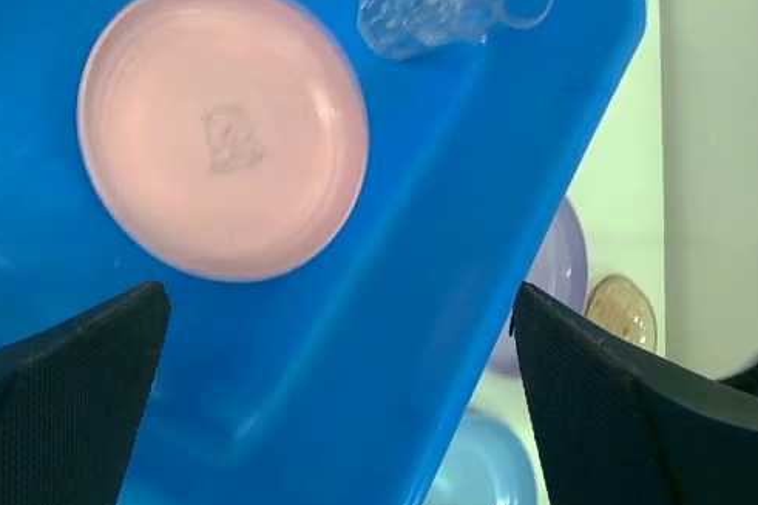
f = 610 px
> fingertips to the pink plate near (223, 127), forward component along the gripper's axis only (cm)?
23.3 cm or so.
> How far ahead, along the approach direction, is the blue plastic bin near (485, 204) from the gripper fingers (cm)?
Approx. 20.4 cm.
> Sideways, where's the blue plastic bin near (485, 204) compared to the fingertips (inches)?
About 3.6 in to the right, I think.
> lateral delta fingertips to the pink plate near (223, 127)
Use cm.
Estimate: 9.1 cm to the left.
